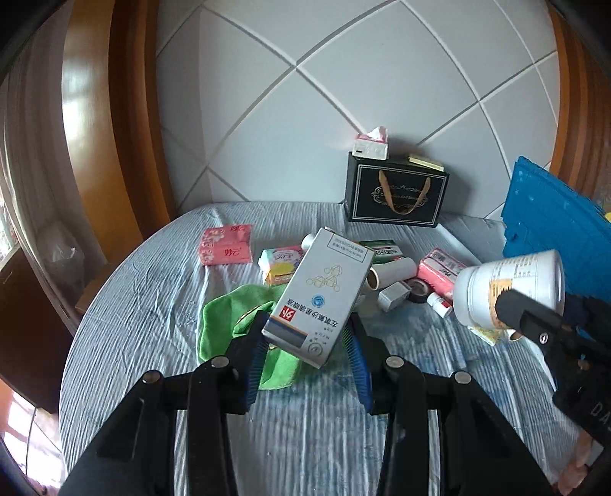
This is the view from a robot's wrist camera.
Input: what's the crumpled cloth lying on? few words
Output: the bed
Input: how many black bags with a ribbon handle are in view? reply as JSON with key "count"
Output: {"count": 1}
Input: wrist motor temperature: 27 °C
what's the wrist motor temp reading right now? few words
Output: 27 °C
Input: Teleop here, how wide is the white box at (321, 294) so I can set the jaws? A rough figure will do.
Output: 3 centimetres
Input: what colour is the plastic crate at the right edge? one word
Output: Blue
